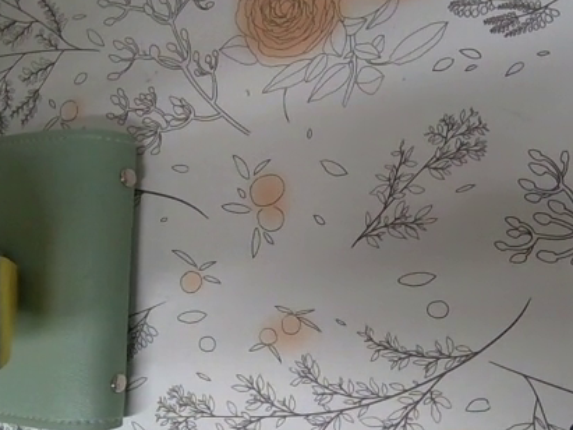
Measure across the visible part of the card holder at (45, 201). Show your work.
Actual size ≈ 10.6 cm
Edges: (45, 131), (45, 427)
Apparent size = 427 - 131 = 296 px
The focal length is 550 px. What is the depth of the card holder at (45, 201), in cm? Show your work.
Distance = focal length * actual size / apparent size = 550 * 10.6 / 296 = 19.7 cm
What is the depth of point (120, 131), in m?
0.209
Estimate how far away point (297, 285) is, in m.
0.182
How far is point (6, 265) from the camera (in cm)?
16.4
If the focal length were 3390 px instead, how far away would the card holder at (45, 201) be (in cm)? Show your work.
Distance = focal length * actual size / apparent size = 3390 * 10.6 / 296 = 121.4 cm
